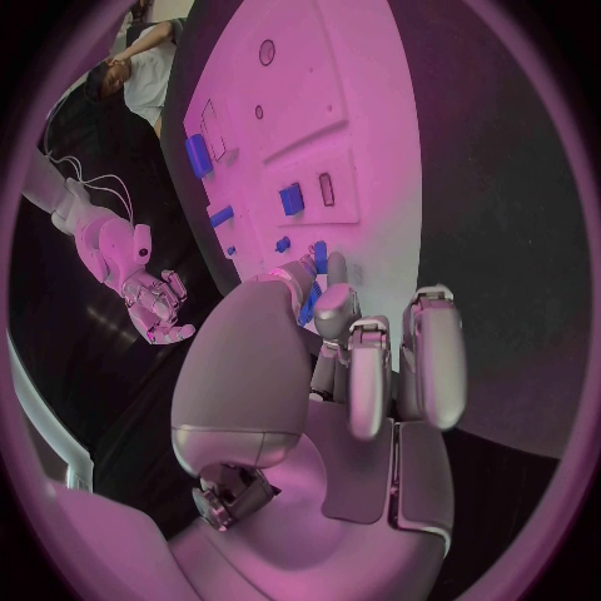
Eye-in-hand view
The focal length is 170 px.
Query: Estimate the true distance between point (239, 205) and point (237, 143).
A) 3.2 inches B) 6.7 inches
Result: A)
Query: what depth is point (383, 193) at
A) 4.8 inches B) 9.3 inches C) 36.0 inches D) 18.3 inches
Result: A)
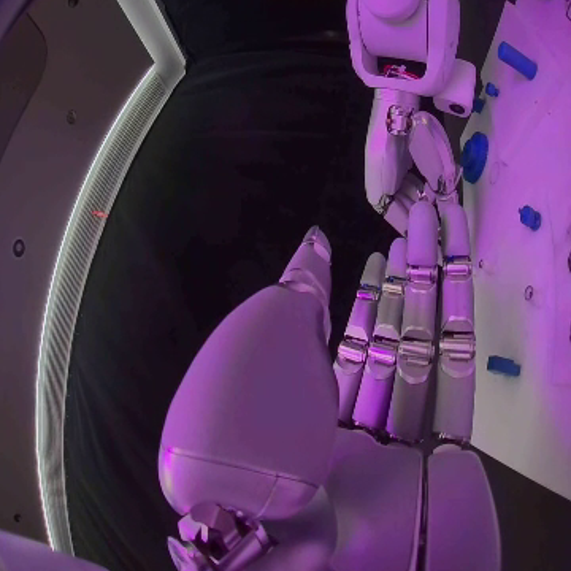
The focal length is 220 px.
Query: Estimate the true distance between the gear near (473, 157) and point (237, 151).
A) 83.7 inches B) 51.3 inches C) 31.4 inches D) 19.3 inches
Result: C)
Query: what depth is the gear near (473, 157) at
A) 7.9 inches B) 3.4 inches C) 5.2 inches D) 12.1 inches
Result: A)
